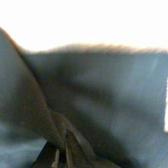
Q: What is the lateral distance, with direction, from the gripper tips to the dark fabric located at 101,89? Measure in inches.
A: 1.3 right
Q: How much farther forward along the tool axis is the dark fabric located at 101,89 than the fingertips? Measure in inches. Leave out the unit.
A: 1.6
